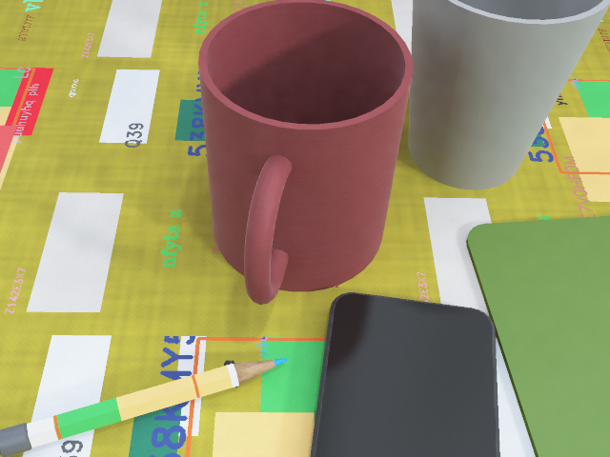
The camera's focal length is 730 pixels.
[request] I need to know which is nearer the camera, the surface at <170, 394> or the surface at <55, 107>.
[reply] surface at <170, 394>
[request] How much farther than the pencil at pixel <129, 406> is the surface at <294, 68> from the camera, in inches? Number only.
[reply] 2.1
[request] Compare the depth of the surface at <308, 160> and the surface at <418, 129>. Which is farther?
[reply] surface at <418, 129>
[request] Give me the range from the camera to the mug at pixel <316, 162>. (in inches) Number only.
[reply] 10.8
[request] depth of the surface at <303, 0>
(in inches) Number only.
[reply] 12.4
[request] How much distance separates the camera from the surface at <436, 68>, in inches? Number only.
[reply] 13.0
